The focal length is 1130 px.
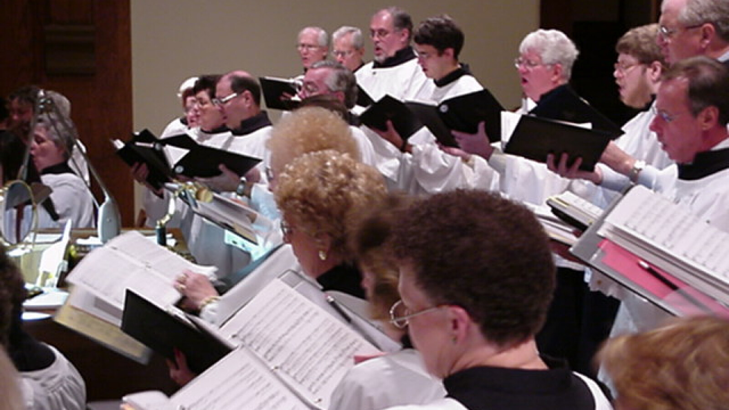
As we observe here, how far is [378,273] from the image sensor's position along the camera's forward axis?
7.50 feet

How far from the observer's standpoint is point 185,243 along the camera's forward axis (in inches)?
203

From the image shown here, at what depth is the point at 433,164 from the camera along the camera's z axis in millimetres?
5672

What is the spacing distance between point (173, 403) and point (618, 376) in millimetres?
976

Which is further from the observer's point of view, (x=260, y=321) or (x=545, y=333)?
(x=545, y=333)

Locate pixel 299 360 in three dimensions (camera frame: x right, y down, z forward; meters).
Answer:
(-0.14, 0.33, 2.36)

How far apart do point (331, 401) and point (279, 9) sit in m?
7.98

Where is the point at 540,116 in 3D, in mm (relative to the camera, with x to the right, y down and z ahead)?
(711, -356, 4547)

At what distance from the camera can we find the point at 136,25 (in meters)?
9.34

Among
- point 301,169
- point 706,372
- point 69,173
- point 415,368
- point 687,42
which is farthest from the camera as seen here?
point 69,173

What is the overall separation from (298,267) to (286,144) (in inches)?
18.3

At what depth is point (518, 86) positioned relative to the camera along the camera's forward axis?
10445mm

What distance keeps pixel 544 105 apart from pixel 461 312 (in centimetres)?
298

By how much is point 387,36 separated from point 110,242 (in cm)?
518

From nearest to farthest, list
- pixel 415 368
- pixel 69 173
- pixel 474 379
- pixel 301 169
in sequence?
1. pixel 474 379
2. pixel 415 368
3. pixel 301 169
4. pixel 69 173

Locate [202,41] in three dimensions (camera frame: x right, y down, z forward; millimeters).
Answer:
(-1376, -1392, 9602)

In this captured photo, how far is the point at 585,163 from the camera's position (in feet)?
12.7

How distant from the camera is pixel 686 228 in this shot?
2.79 meters

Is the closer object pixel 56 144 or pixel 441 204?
pixel 441 204

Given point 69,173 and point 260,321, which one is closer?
point 260,321

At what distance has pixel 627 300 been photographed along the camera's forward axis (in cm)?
346

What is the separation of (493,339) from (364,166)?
1233 millimetres

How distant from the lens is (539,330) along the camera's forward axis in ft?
6.14
